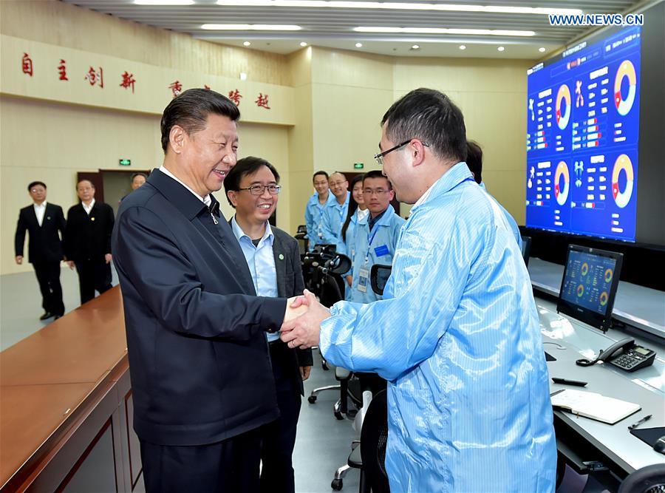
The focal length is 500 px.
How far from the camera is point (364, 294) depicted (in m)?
3.44

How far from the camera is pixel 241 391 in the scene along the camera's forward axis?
4.41 feet

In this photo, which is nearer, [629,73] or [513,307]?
[513,307]

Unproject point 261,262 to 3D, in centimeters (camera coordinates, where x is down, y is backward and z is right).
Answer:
(7, -213, -30)

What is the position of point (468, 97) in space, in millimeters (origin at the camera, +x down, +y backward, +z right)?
(-3551, -11898, 3242)

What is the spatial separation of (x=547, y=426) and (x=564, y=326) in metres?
1.90

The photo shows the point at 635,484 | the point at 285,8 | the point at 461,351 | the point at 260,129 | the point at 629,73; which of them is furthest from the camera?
the point at 260,129

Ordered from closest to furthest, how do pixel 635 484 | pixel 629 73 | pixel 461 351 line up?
pixel 635 484
pixel 461 351
pixel 629 73

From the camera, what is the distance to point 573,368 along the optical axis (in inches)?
85.8

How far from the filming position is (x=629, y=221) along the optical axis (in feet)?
17.8

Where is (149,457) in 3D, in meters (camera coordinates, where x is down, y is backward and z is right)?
(0.56, -1.32, -0.49)

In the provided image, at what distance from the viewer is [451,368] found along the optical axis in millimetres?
1089

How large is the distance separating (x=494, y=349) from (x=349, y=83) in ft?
35.6

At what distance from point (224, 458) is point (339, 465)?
1.59 metres

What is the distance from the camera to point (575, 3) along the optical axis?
874 centimetres

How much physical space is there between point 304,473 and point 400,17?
28.6 feet

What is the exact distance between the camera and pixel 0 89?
24.7ft

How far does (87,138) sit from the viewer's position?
9164 millimetres

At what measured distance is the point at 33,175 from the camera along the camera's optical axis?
8.57 m

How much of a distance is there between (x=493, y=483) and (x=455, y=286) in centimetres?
44

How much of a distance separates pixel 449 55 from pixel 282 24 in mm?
4298

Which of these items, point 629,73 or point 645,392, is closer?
point 645,392

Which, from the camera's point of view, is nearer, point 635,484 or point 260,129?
point 635,484
